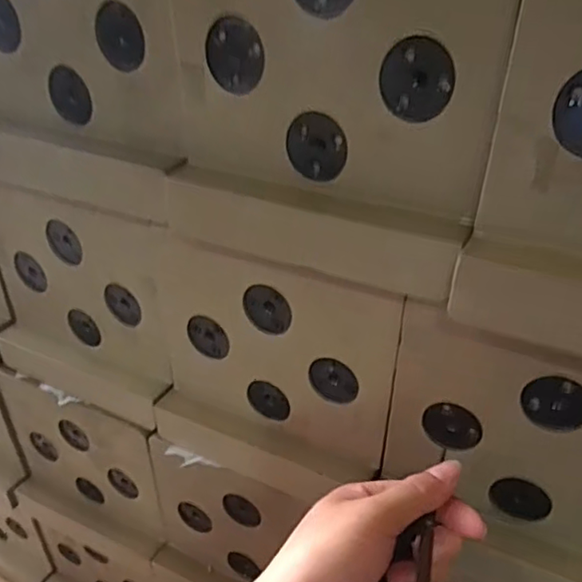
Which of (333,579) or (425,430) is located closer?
(333,579)

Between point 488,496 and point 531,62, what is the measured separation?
0.796ft

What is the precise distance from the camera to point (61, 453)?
0.59m

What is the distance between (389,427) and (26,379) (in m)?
0.34

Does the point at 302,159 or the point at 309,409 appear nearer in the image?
the point at 302,159

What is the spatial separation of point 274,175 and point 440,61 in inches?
4.13

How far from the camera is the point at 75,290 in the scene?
0.50 m

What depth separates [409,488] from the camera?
31.4 cm

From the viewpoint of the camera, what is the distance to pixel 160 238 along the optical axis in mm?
426

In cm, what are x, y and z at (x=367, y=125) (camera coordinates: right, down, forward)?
(3.9, -8.0, 33.8)

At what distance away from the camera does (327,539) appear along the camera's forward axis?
0.29 metres

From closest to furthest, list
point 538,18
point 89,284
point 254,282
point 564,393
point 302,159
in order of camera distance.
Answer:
1. point 538,18
2. point 564,393
3. point 302,159
4. point 254,282
5. point 89,284

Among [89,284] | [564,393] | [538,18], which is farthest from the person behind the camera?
[89,284]

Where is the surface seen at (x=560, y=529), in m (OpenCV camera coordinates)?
(0.164, 0.145, 0.362)

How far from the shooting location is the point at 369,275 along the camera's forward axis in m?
0.36

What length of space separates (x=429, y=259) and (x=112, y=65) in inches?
8.76

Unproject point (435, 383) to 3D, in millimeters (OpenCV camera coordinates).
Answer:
(85, 56, 365)

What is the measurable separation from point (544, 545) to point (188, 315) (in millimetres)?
280

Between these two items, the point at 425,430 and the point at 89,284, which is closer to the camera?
the point at 425,430

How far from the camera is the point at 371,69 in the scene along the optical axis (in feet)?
1.07

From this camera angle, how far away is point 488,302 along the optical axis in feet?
1.02

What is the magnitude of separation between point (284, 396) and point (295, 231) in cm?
12.4

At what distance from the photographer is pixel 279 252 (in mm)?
384
